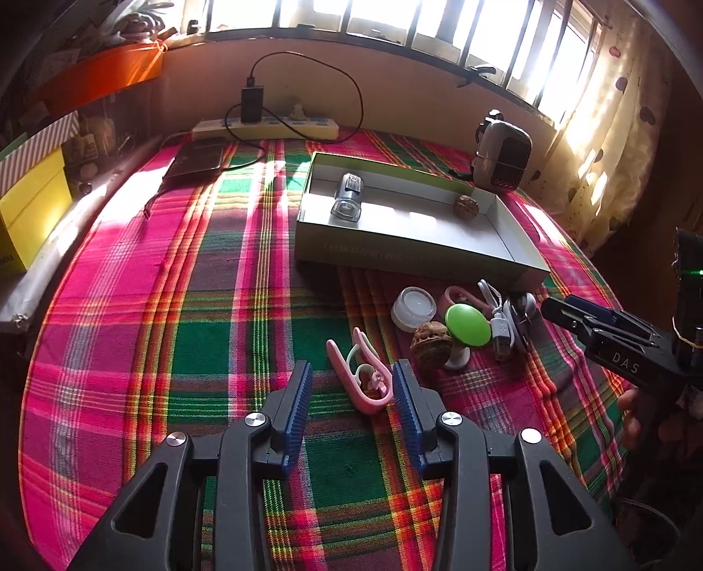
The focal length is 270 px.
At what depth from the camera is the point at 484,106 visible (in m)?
0.489

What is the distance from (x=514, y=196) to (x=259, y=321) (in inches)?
21.23

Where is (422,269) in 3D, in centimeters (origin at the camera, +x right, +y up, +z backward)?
(5.7, 2.4, -21.2)

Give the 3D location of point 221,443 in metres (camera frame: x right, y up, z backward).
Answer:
(-0.038, -0.042, -0.064)

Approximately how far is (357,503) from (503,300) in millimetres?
206

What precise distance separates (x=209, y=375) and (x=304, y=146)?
373 mm

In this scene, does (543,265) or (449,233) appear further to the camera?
(449,233)

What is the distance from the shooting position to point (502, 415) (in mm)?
150

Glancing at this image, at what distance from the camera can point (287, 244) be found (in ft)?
0.707

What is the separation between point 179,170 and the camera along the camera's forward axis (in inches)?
10.02

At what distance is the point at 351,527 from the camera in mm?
97

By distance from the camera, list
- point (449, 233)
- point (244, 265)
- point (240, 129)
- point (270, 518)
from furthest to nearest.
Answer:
1. point (240, 129)
2. point (449, 233)
3. point (244, 265)
4. point (270, 518)

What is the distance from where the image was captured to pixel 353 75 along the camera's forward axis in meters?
0.419

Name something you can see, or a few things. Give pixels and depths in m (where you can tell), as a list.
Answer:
- power strip (268, 128): 0.372 m
- white USB cable (501, 325)
- white jar lid (414, 308): 0.172 m
- pink clip (361, 381): 0.144 m
- plaid cloth (198, 308): 0.161 m

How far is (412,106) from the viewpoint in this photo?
0.491 meters

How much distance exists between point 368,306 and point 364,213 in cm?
11.7

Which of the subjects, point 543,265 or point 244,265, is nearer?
point 244,265

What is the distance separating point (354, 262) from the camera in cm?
20.6
